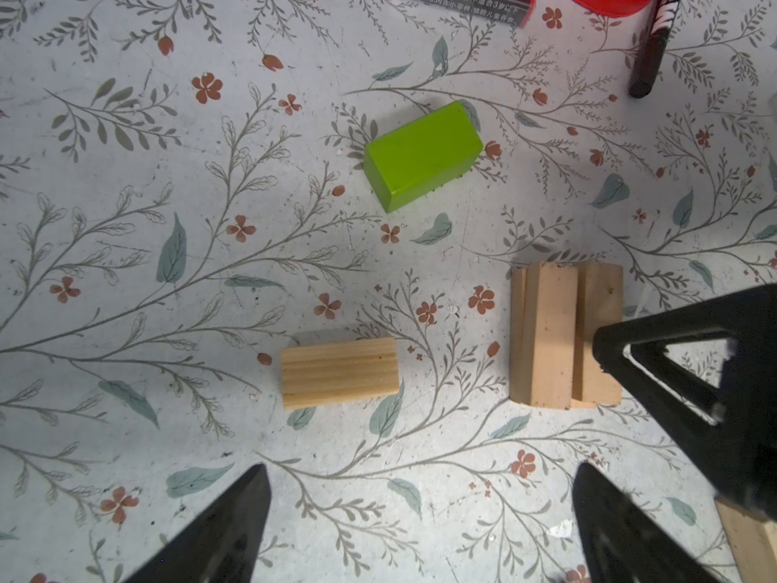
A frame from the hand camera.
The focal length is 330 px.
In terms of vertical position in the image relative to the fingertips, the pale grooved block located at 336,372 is further up.
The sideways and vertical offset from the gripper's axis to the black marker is 17.8 centimeters to the right and 14.0 centimeters up.
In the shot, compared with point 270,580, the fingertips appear higher.
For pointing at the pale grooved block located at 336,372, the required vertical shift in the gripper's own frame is down.
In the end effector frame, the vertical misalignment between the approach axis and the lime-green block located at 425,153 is 7.1 centimeters up.
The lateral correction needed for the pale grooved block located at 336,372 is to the left.
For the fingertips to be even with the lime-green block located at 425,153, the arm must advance 13.3 centimeters.
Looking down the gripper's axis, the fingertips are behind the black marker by 23.0 centimeters.
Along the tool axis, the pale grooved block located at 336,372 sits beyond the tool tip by 7.8 centimeters.
